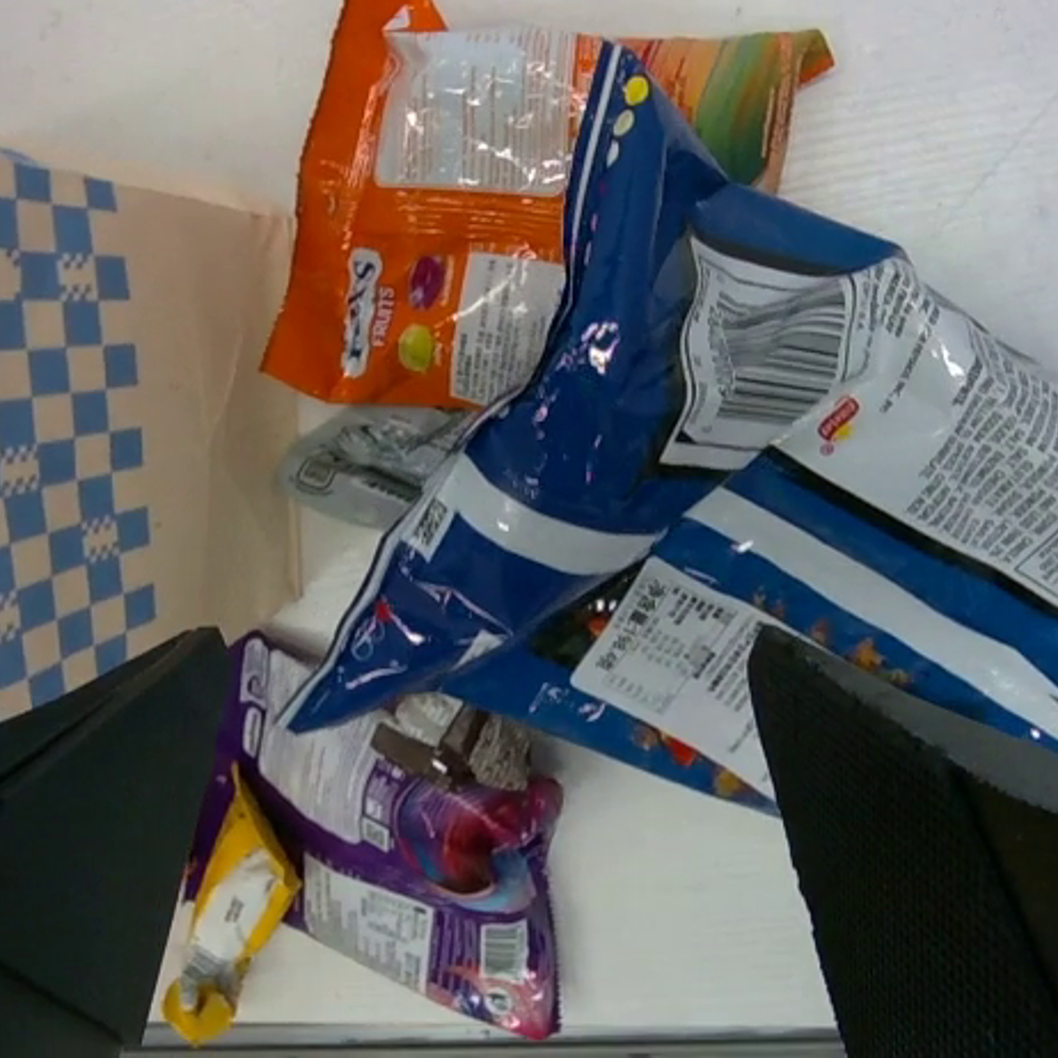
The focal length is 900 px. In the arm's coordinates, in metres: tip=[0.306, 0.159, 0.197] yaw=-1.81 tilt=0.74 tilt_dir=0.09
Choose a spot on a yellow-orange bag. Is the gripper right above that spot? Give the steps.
Yellow-orange bag: at (438, 152)
Going straight down, the gripper lands at: (556, 558)
Gap right in the image ~ -0.055 m
Gap up in the image ~ 0.107 m
Image right, in the arm's axes = (cos(yaw), sin(yaw)) = (cos(-1.81), sin(-1.81)) = (-0.237, -0.972)
Image up, in the arm's axes = (-sin(yaw), cos(yaw)) = (0.972, -0.237)
Move = gap right * image right + gap up * image up = -0.055 * (-0.237, -0.972) + 0.107 * (0.972, -0.237) = (0.117, 0.028) m
Target = tip + move = (0.306, 0.159) + (0.117, 0.028) = (0.423, 0.187) m
Length of the move = sqrt(0.117**2 + 0.028**2) = 0.120 m
Lined up (within 0.02 m)? 0.120 >= 0.02, so no
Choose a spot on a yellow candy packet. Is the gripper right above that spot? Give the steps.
Yellow candy packet: at (250, 880)
Going straight down, the gripper lands at: (556, 558)
Gap right in the image ~ -0.140 m
Gap up in the image ~ -0.157 m
Image right, in the arm's axes = (cos(yaw), sin(yaw)) = (cos(-1.81), sin(-1.81)) = (-0.237, -0.972)
Image up, in the arm's axes = (-sin(yaw), cos(yaw)) = (0.972, -0.237)
Move = gap right * image right + gap up * image up = -0.140 * (-0.237, -0.972) + (-0.157) * (0.972, -0.237) = (-0.119, 0.173) m
Target = tip + move = (0.306, 0.159) + (-0.119, 0.173) = (0.187, 0.332) m
Length of the move = sqrt((-0.119)**2 + 0.173**2) = 0.210 m
Lined up (within 0.02 m)? 0.210 >= 0.02, so no
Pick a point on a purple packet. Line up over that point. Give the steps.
Purple packet: at (422, 873)
Going straight down, the gripper lands at: (556, 558)
Gap right in the image ~ -0.069 m
Gap up in the image ~ -0.146 m
Image right, in the arm's axes = (cos(yaw), sin(yaw)) = (cos(-1.81), sin(-1.81)) = (-0.237, -0.972)
Image up, in the arm's axes = (-sin(yaw), cos(yaw)) = (0.972, -0.237)
Move = gap right * image right + gap up * image up = -0.069 * (-0.237, -0.972) + (-0.146) * (0.972, -0.237) = (-0.126, 0.102) m
Target = tip + move = (0.306, 0.159) + (-0.126, 0.102) = (0.180, 0.261) m
Length of the move = sqrt((-0.126)**2 + 0.102**2) = 0.162 m
Lined up already (within 0.02 m)? 0.162 >= 0.02, so no
